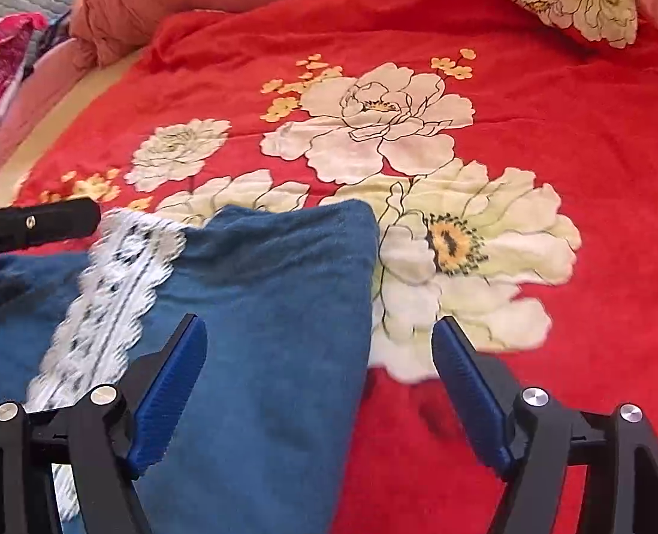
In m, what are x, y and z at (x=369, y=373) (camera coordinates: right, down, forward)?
(0.018, 0.047, 0.157)

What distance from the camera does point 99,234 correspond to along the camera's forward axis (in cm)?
21.4

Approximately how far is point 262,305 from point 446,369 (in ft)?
0.315

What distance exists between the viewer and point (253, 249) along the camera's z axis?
0.618 feet

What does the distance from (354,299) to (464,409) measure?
0.079 metres

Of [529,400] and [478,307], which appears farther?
[478,307]

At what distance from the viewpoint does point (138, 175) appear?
0.306 metres

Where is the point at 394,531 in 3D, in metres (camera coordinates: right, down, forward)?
(0.025, 0.102, 0.112)

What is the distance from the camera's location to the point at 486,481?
0.117 metres

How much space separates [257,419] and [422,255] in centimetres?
11.6

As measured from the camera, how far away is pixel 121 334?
0.168m

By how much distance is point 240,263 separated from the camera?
188 mm

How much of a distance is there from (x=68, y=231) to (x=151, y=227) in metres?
0.053

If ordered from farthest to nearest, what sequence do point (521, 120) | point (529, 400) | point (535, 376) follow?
point (521, 120) → point (535, 376) → point (529, 400)

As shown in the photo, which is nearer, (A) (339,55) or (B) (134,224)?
(B) (134,224)

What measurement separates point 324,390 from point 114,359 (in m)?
0.109

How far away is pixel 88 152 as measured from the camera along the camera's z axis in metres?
0.350

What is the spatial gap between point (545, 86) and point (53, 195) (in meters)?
0.514

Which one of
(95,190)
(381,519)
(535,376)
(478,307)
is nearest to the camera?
(381,519)

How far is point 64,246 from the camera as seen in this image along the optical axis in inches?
10.21

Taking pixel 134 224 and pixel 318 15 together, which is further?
pixel 318 15

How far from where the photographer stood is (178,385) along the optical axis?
91 millimetres

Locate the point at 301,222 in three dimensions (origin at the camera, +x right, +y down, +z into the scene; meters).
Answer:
(-0.014, -0.022, 0.185)
